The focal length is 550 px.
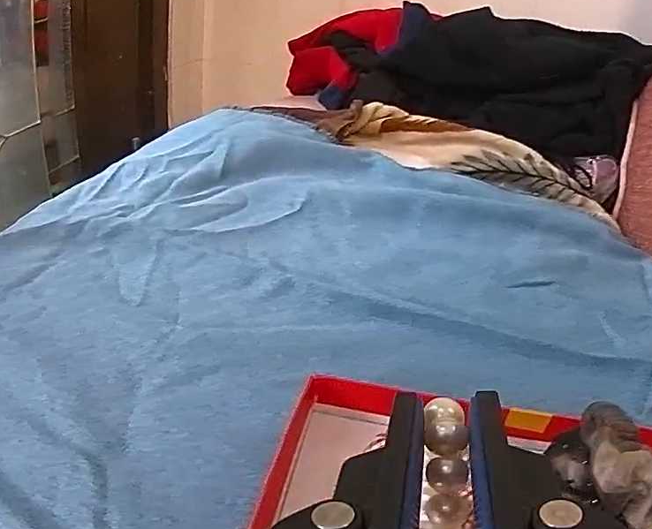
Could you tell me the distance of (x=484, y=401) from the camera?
109 millimetres

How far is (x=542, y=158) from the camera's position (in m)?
0.570

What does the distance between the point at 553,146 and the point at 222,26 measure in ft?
2.441

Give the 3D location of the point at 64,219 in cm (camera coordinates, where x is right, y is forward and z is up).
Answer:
(-25.2, 47.5, 4.2)

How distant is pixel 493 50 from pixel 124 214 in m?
0.493

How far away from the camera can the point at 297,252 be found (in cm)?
47.0

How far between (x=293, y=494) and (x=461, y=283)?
24.6 centimetres

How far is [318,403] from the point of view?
0.307 m

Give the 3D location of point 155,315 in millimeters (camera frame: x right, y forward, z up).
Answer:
(-126, 384, -36)

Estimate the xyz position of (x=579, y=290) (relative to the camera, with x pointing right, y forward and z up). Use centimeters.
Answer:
(22.2, 44.1, -2.4)

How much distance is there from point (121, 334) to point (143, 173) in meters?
0.254

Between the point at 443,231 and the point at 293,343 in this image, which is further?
the point at 443,231

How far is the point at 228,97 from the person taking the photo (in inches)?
43.48

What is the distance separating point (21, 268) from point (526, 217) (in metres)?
0.479

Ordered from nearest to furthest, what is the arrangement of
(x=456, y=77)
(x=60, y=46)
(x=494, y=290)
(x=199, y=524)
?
1. (x=199, y=524)
2. (x=494, y=290)
3. (x=456, y=77)
4. (x=60, y=46)

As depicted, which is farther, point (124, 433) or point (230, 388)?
point (230, 388)

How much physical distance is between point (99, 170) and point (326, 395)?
84.4cm

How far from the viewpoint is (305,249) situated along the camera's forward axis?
0.474 m

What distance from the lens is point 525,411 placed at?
0.283 metres

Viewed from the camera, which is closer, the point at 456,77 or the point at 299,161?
the point at 299,161

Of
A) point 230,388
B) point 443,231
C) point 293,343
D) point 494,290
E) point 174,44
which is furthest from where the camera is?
point 174,44

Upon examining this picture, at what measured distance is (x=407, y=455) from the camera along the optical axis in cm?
9.5

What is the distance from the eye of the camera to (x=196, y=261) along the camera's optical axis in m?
0.443
